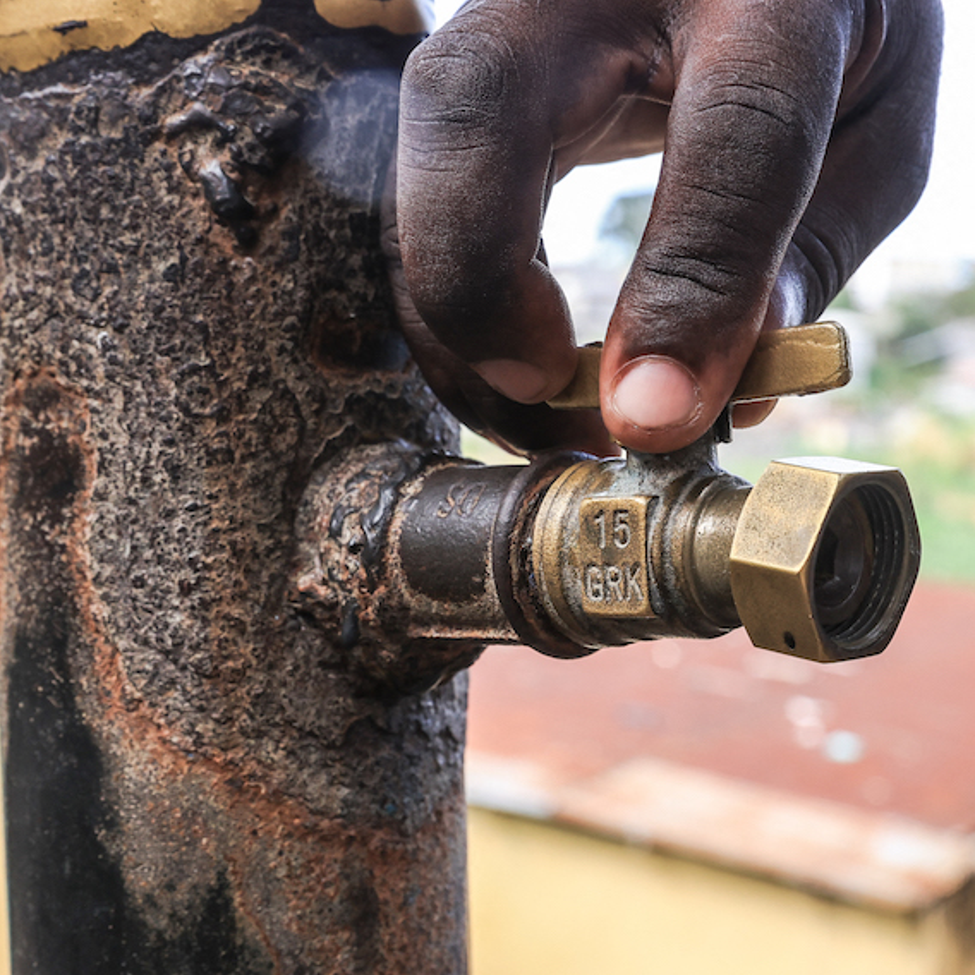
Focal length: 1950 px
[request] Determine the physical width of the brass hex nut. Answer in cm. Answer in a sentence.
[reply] I'd put it at 3.1 centimeters.
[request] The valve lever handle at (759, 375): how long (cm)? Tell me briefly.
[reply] Estimated 4.8 centimeters.
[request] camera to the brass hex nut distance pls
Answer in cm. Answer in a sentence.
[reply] The camera is 30.2 centimeters from the brass hex nut.
